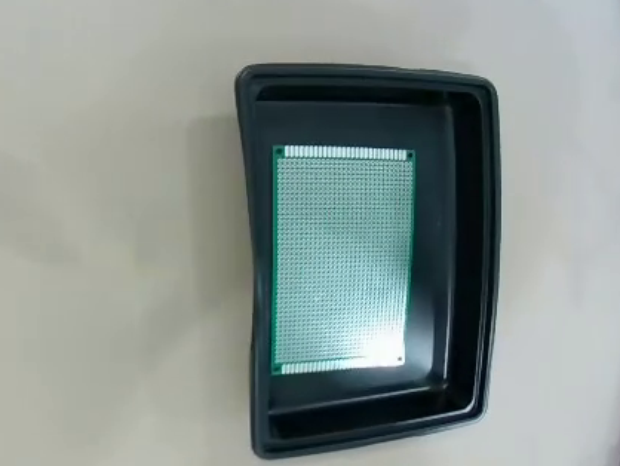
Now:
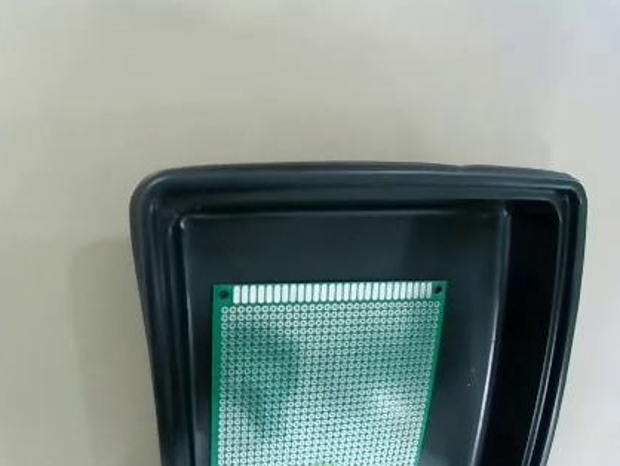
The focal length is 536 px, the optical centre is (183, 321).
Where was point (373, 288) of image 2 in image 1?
[369, 151]
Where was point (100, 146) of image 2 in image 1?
[203, 62]
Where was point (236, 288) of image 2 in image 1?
[286, 147]
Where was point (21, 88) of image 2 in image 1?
[155, 26]
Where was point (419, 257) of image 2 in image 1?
[396, 132]
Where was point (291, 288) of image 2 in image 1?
[319, 148]
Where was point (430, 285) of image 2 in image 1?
[405, 152]
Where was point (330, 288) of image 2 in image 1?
[342, 149]
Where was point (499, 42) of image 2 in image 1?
[440, 6]
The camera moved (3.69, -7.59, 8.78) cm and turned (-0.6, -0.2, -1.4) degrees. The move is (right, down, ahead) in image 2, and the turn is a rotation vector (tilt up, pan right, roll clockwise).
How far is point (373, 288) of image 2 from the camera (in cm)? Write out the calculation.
Same point in image 1: (369, 151)
Lens distortion: too large to triangulate
Depth: about 16.4 cm
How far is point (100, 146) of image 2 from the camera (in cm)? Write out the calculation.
Same point in image 1: (203, 62)
Lens distortion: too large to triangulate
Depth: about 14.5 cm
